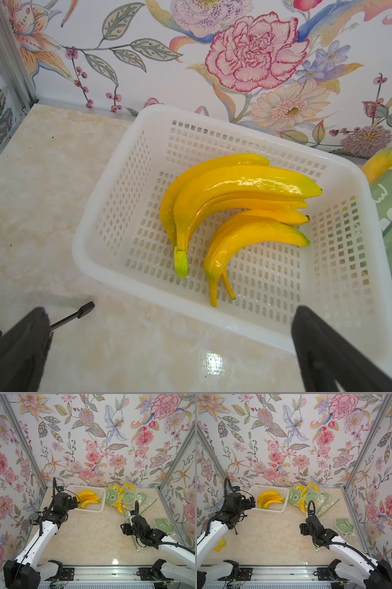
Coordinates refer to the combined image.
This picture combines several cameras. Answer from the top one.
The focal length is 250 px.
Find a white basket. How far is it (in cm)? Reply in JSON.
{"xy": [243, 325], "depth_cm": 24.1}
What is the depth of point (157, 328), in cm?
32.5
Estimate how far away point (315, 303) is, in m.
0.344
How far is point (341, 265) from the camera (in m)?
0.325
